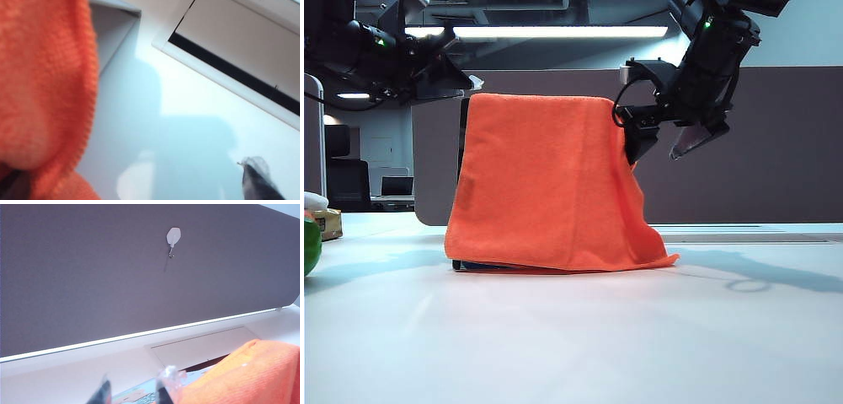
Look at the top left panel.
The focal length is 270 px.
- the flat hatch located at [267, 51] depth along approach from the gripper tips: 21 centimeters
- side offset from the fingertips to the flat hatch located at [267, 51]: 12 centimeters right
